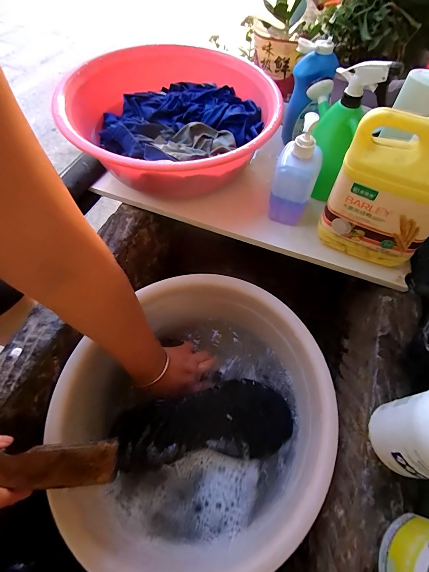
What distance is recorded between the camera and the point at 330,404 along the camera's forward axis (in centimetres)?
43.8

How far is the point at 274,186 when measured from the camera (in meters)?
0.447

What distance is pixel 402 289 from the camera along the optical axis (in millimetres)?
446

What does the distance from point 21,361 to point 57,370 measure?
0.054m

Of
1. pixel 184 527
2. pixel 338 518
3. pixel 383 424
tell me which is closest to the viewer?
pixel 383 424

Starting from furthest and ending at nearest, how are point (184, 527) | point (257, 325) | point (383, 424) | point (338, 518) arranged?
1. point (257, 325)
2. point (184, 527)
3. point (338, 518)
4. point (383, 424)

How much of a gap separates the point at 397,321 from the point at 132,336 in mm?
386

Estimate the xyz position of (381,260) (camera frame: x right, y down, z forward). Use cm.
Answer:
(26.4, -4.2, 43.6)

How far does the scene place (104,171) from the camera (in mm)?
537

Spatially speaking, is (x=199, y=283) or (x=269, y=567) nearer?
(x=269, y=567)

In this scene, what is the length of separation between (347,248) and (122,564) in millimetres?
484

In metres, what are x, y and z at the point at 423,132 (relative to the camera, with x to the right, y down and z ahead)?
(0.235, -0.173, 0.292)

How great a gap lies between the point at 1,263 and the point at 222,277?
0.301m

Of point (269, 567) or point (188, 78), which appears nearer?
point (269, 567)

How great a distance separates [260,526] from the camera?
40.5cm

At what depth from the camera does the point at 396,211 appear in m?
0.354

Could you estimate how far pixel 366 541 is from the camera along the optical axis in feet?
1.085

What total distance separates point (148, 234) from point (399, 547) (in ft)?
1.755

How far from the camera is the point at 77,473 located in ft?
1.169

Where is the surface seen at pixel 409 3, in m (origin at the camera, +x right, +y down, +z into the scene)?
(0.399, -0.579, 0.509)

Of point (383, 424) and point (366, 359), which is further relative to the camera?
point (366, 359)

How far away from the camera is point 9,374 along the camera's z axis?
428 millimetres

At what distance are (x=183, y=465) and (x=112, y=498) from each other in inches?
3.75
